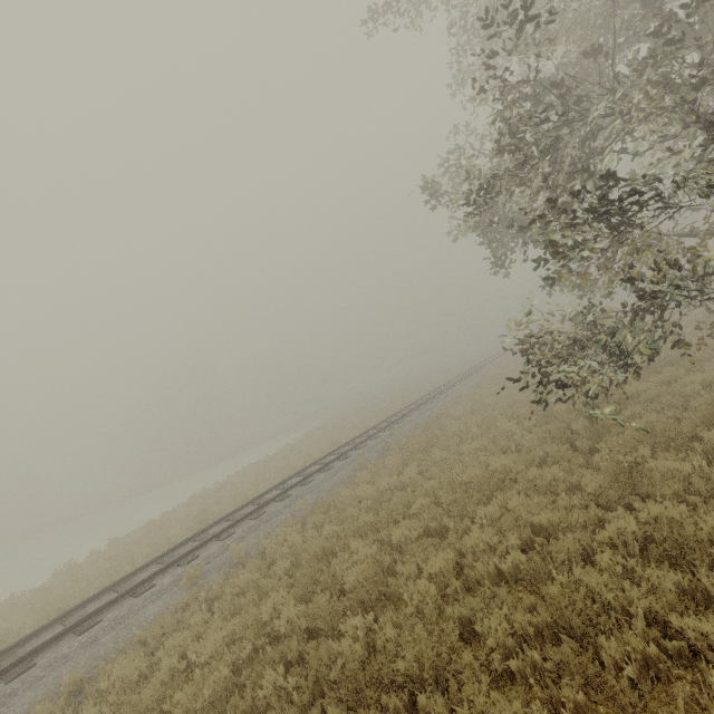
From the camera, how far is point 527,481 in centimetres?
785

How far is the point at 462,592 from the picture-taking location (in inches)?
225

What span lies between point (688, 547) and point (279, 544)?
29.0 feet

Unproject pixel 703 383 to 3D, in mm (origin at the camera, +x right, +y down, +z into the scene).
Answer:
(9203, 697, 9484)

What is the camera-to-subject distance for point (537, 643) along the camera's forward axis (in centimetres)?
425

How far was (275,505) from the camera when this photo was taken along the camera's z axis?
12.7m

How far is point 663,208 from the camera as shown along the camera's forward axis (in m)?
5.20

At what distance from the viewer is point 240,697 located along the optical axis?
5395mm

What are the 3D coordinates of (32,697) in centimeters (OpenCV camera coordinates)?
(-601, 632, 662)

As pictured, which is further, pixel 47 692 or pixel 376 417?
pixel 376 417

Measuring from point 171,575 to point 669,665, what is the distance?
1071 cm

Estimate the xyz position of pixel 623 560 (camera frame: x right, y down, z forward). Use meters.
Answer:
(3.43, 2.62, 4.60)

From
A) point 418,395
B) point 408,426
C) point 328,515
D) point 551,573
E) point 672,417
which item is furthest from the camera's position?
point 418,395

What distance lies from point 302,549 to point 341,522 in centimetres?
145

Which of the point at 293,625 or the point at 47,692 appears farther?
the point at 47,692

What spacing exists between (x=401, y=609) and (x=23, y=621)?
43.2 feet

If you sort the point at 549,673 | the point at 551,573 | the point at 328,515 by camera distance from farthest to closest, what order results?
the point at 328,515
the point at 551,573
the point at 549,673

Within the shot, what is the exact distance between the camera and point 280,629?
18.7 ft

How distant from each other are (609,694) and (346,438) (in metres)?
20.1

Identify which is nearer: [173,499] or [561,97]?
[561,97]
